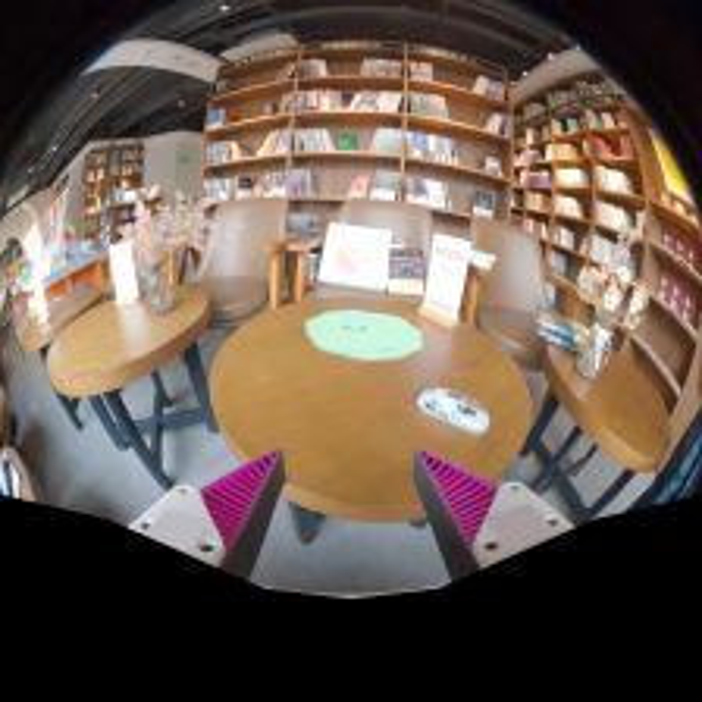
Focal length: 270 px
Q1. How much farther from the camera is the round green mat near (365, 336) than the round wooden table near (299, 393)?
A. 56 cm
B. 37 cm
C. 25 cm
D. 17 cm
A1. D.

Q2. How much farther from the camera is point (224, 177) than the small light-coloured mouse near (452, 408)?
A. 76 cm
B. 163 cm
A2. B.

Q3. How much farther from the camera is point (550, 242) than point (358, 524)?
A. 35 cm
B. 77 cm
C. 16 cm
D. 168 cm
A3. D.

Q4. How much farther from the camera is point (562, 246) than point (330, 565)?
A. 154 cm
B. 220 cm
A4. A.

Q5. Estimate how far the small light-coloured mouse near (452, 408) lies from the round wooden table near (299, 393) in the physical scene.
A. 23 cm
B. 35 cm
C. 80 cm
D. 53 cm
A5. A.

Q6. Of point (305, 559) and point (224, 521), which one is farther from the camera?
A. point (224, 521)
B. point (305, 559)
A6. B.

